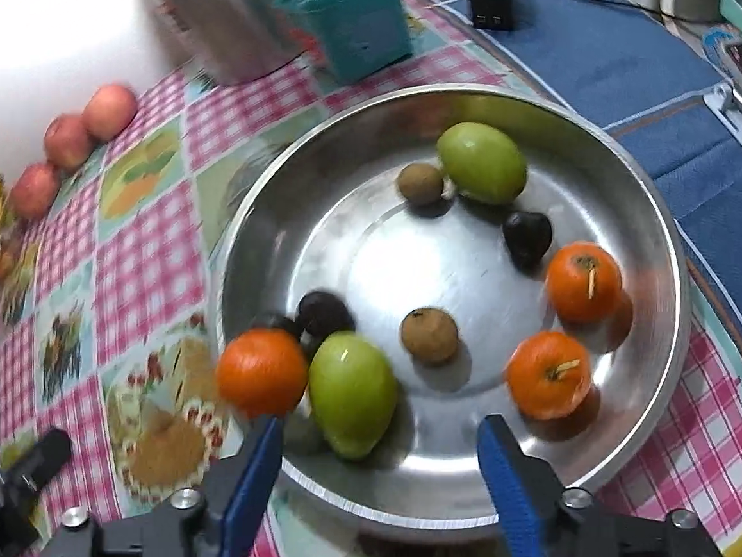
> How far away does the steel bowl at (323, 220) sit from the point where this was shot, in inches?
8.9 inches
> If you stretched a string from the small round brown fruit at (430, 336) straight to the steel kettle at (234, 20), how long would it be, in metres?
0.314 metres
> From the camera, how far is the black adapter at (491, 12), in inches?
9.3 inches
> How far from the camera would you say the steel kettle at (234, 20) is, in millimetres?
249 millimetres
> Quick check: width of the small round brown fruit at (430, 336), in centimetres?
2.6 centimetres
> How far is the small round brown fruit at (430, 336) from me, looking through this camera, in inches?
6.5 inches
